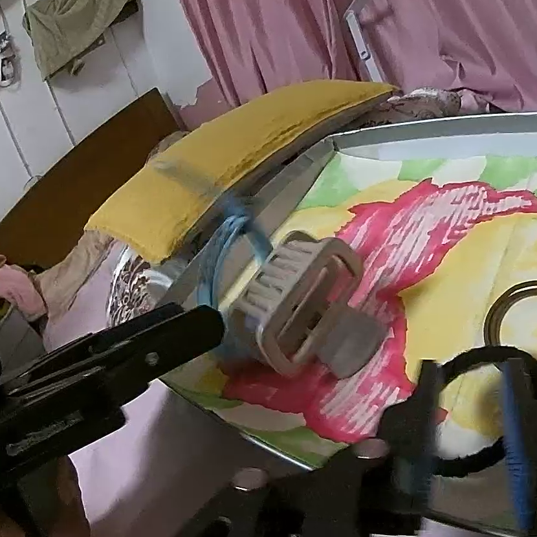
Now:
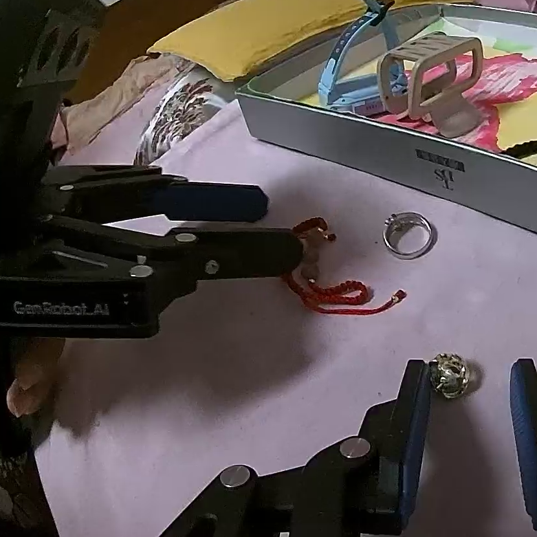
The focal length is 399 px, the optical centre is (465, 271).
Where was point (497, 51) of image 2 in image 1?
[403, 183]
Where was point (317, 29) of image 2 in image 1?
[232, 179]
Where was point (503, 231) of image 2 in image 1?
[426, 525]
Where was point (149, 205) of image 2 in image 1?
moved
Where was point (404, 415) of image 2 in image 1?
on the gripper
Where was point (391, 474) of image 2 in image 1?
on the gripper
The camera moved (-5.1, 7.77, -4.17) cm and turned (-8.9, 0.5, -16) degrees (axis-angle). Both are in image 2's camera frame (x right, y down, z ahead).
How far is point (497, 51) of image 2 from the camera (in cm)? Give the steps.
Same point in image 1: (403, 183)
Lens distortion: too large to triangulate
Estimated depth ~ 31.5 cm
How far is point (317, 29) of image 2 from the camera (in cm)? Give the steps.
Same point in image 1: (232, 179)
Lens distortion: too large to triangulate
Estimated depth ~ 49.5 cm
